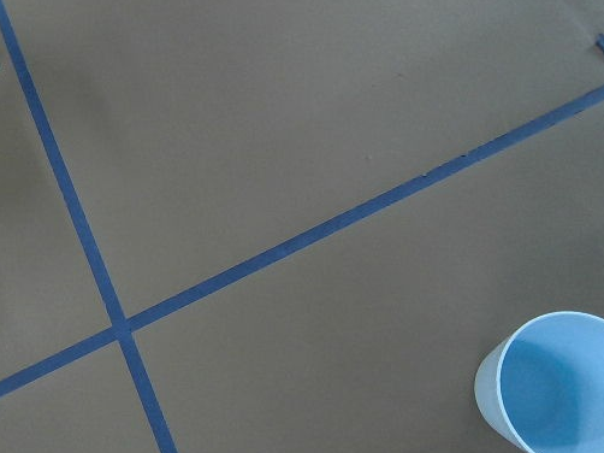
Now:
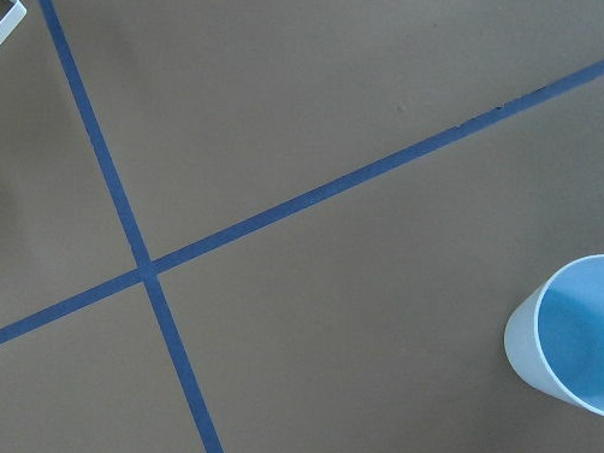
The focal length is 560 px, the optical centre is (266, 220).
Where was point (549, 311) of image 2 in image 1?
[518, 359]
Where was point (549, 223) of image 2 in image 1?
[516, 270]
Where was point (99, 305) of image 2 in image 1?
[74, 365]
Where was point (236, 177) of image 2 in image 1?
[208, 231]
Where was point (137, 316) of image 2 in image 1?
[113, 375]
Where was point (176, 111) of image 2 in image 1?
[147, 166]
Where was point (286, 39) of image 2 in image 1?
[255, 91]
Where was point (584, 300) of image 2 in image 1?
[551, 349]
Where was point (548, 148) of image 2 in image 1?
[512, 195]
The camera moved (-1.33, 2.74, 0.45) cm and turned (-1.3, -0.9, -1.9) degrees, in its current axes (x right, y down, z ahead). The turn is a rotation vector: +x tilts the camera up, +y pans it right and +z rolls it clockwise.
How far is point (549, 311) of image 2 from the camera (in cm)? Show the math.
In image 1: (518, 359)
Lens distortion: small
Without the rotation = (518, 359) rotated by (1.3, 0.9, 1.9) degrees = (523, 355)
Parallax in y = 355 - 311 = 44 px
Pixels from centre = 355 - 220 = 135 px
Depth = (focal length * move down - pixels from centre * move ahead) / parallax = (560 * 2.74 - 135 * 0.45) / 44 = (1534.4 - 60.75) / 44 = 1473.65 / 44 = 33.5 cm
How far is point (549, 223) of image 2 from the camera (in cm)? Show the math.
In image 1: (516, 270)
Lens distortion: small
Without the rotation = (516, 270) rotated by (1.3, 0.9, 1.9) degrees = (525, 266)
Parallax in y = 266 - 223 = 43 px
Pixels from centre = 266 - 220 = 46 px
Depth = (focal length * move down - pixels from centre * move ahead) / parallax = (560 * 2.74 - 46 * 0.45) / 43 = (1534.4 - 20.7) / 43 = 1513.7 / 43 = 35.2 cm
